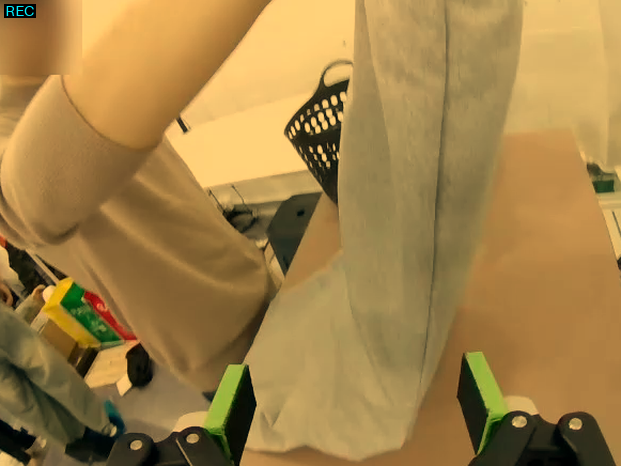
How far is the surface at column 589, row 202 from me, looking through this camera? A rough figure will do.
0.6m.
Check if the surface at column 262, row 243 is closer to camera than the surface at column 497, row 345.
Nope.
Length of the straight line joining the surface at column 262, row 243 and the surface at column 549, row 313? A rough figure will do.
1.9m.
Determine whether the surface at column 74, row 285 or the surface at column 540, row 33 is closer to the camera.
The surface at column 540, row 33.
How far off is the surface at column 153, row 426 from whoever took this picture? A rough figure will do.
1.6m.
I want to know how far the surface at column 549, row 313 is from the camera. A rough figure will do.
0.5m.
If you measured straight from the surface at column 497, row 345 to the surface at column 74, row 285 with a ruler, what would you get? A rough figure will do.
2.3m.
